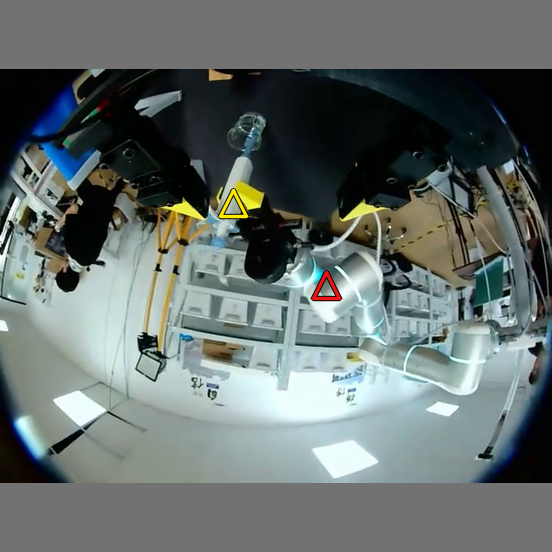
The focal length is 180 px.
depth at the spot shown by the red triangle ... 15 inches
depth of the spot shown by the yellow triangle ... 8 inches
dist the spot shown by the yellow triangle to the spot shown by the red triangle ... 10 inches
